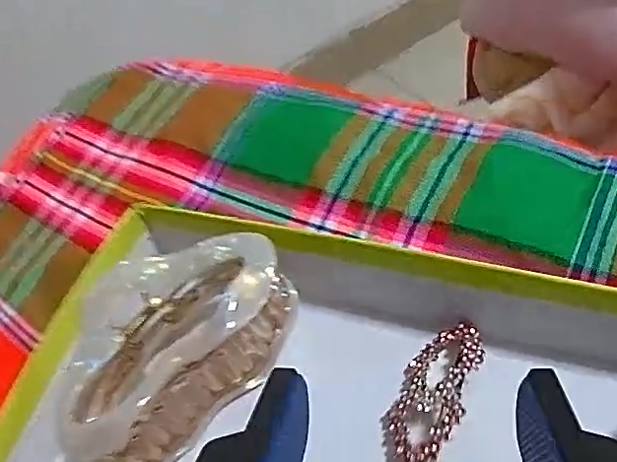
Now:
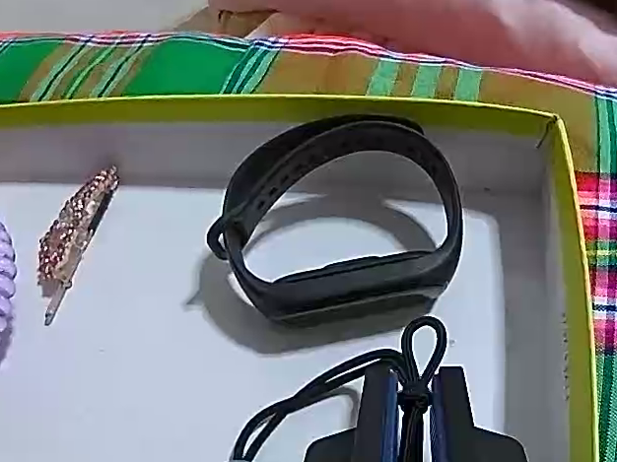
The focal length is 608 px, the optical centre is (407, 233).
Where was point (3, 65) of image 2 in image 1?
[275, 128]
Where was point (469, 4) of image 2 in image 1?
out of view
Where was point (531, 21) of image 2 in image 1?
out of view
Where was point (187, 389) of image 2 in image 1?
out of view
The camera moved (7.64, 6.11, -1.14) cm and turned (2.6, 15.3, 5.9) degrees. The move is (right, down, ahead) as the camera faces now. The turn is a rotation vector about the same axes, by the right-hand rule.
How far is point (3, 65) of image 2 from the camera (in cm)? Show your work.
Same point in image 1: (275, 128)
Lens distortion: too large to triangulate
Estimated depth ~ 25.4 cm
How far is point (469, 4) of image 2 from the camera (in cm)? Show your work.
Same point in image 1: out of view, so can't triangulate
Estimated depth ~ 31.9 cm
